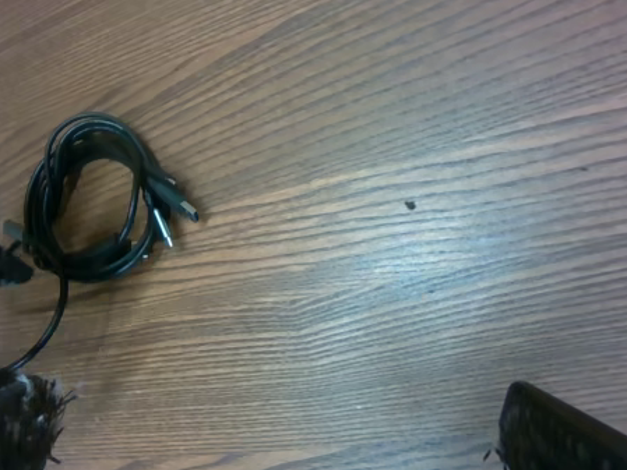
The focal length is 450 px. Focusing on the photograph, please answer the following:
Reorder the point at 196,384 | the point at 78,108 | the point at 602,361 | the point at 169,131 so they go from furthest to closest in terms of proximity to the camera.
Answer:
the point at 78,108, the point at 169,131, the point at 196,384, the point at 602,361

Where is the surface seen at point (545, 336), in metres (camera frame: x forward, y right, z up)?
(0.246, 0.122, -0.054)

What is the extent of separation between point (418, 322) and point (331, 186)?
0.324 feet

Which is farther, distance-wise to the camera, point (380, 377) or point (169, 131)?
point (169, 131)

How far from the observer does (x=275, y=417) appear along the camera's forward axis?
11.15 inches

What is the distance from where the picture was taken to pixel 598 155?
250 mm

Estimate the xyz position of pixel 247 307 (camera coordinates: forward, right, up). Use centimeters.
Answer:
(29.7, -4.4, -4.8)

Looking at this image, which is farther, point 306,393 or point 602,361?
point 306,393

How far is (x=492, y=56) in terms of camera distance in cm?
27.2

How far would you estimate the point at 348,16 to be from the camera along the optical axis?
302 millimetres

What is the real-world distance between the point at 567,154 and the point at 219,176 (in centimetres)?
21.3

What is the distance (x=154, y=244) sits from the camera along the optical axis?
0.324 metres

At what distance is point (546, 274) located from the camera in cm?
25.0

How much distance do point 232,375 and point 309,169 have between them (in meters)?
0.145

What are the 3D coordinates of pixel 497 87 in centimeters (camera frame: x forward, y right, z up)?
(26.9, 10.6, 8.6)

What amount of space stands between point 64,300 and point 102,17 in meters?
0.237

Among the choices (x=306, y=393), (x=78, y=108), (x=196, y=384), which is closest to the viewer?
(x=306, y=393)

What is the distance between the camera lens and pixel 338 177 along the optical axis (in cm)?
29.0

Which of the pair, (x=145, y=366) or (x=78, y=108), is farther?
(x=78, y=108)

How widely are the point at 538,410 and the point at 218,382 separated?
0.246 m

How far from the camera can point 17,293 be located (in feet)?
1.179

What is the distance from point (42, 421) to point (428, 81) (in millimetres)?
266

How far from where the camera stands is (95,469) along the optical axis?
1.041ft
